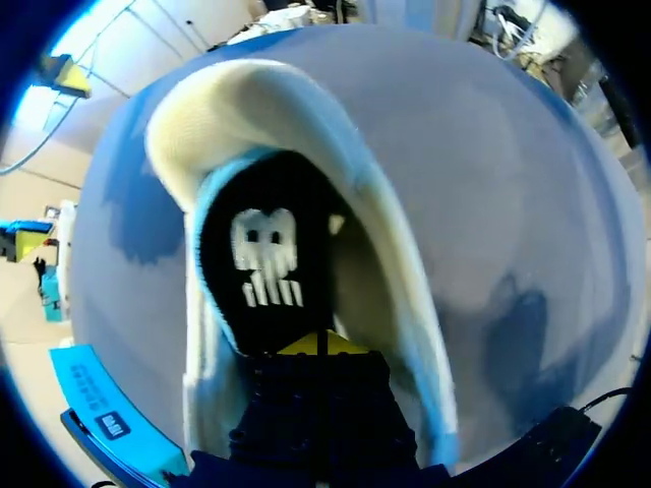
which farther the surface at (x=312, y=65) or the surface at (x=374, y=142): the surface at (x=312, y=65)
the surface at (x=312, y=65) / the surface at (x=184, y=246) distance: 0.223 meters
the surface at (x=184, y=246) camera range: 0.167 meters
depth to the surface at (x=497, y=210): 0.119 meters
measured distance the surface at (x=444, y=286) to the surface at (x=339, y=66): 0.221 meters
